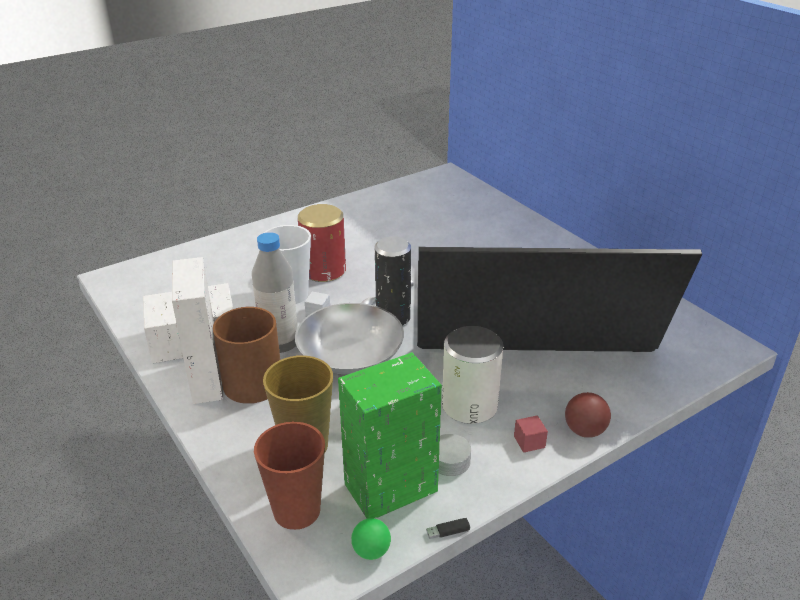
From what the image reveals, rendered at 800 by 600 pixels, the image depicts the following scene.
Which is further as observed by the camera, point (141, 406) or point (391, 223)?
point (141, 406)

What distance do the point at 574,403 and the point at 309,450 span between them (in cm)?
33.6

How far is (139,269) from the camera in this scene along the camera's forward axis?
1327 millimetres

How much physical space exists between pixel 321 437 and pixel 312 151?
115.85 inches

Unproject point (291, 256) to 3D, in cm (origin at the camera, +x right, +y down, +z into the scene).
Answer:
(-16.3, -6.5, 118.0)

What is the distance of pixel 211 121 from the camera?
3.957 meters

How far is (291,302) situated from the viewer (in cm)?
110.9

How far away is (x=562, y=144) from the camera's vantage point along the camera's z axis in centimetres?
137.0

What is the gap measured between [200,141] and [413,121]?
1.051 metres

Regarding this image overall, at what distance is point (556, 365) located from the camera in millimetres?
1117

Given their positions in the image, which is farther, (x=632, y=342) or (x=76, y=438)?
(x=76, y=438)

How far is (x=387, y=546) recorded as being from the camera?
2.735 ft

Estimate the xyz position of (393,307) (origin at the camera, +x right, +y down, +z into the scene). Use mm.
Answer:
(-10, 11, 1164)

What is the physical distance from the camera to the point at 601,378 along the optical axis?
1.093m

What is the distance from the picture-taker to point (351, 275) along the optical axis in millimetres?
1310

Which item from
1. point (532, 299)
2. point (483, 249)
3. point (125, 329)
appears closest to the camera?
point (483, 249)

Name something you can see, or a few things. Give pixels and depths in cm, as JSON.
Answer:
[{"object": "bottle", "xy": [275, 288], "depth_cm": 107.8}, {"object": "mug", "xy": [245, 357], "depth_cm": 100.7}]

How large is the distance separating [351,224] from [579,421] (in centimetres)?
64.4
